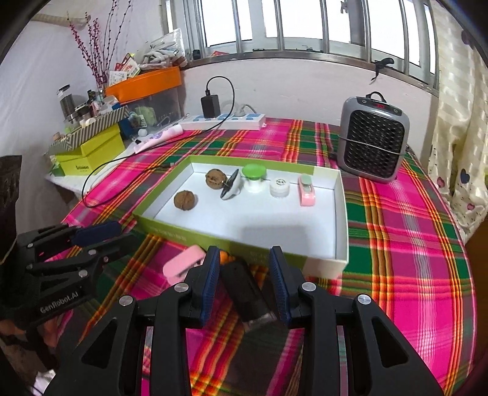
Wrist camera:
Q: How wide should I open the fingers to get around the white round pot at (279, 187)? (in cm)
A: 2.6 cm.
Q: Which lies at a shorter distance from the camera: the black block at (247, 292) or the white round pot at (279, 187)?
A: The black block.
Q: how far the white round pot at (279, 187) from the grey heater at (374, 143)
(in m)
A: 0.168 m.
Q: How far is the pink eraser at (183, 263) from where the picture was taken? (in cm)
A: 16.7 cm.
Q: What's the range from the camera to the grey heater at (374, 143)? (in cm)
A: 22.3 cm.
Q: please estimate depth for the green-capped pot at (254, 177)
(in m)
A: 0.247 m.
